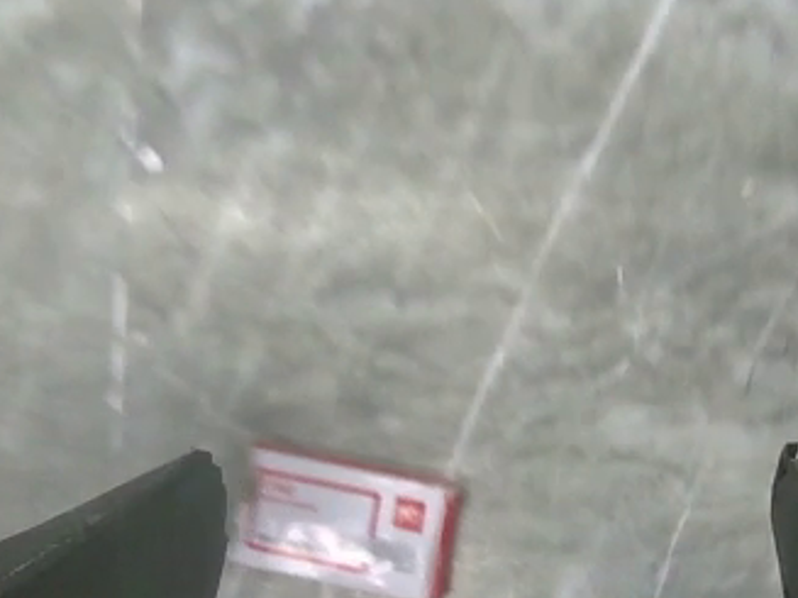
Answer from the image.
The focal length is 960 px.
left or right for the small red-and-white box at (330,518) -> left
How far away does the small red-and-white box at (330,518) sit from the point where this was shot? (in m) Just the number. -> 0.321
